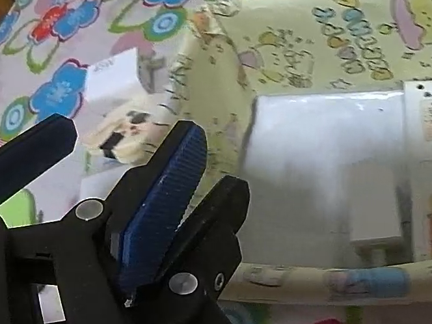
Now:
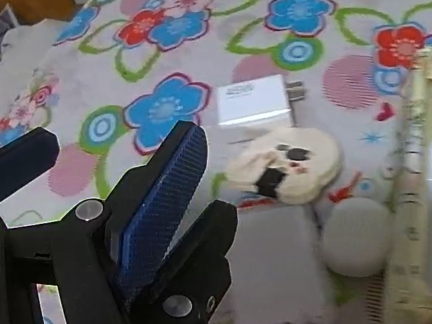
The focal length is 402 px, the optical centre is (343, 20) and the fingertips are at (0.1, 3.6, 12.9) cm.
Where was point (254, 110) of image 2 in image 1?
[112, 82]
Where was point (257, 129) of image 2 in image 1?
[119, 99]
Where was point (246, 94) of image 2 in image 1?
[108, 68]
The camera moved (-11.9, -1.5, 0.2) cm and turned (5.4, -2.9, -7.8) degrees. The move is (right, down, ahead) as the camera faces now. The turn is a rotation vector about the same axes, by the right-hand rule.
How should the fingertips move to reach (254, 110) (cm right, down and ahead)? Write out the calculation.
Match in image 1: (112, 82)
Lens distortion: too large to triangulate
Depth ≈ 29.8 cm
Right of the camera ≈ -6.8 cm
Down from the camera ≈ 6.9 cm
Offset = (right, down, depth) - fingertips = (-6.8, 6.9, 29.8) - (0.1, 3.6, 12.9) = (-6.9, 3.3, 16.9) cm
Would closing now pinch that exact spot? no
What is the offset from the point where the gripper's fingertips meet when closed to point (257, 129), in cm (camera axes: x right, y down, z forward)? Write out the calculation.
Match in image 1: (119, 99)
Lens distortion: too large to triangulate
Depth ≈ 29.8 cm
Right of the camera ≈ -6.6 cm
Down from the camera ≈ 8.4 cm
Offset = (right, down, depth) - fingertips = (-6.6, 8.4, 29.8) - (0.1, 3.6, 12.9) = (-6.7, 4.8, 16.9) cm
Would closing now pinch that exact spot? no
